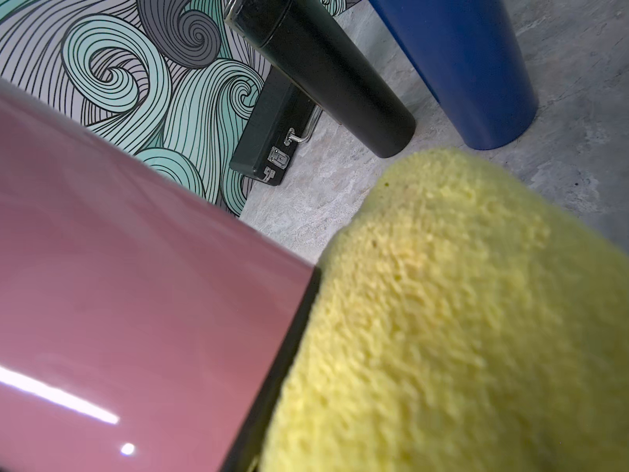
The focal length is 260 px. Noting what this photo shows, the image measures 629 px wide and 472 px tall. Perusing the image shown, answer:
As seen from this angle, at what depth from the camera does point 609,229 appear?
178 mm

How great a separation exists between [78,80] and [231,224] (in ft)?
2.220

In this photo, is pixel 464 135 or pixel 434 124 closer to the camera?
pixel 464 135

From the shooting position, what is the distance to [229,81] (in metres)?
0.664

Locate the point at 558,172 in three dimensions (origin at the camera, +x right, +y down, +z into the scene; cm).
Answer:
(19.8, -4.8, 21.0)

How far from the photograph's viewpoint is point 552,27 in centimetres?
25.0

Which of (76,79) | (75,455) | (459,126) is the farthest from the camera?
(76,79)

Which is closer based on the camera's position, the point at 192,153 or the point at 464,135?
the point at 464,135

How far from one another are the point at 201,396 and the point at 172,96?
707 mm

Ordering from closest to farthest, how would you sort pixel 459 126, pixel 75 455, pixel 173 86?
pixel 75 455, pixel 459 126, pixel 173 86

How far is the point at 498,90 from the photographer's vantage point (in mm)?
204

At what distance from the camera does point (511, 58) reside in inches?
7.63

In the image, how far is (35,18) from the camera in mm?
470

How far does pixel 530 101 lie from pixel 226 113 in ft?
2.088

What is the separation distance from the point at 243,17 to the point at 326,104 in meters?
0.108

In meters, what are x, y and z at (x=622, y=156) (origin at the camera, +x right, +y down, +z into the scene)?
(0.221, -0.053, 0.185)

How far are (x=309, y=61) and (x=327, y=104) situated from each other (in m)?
0.052

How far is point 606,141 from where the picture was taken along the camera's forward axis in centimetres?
19.4

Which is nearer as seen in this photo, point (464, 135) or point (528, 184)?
point (528, 184)

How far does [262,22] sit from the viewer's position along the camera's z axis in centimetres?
22.5

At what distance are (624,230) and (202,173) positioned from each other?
72.0 centimetres

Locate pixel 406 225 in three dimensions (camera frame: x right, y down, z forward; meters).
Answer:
(0.021, -0.002, 0.060)

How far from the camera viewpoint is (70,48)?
501 millimetres
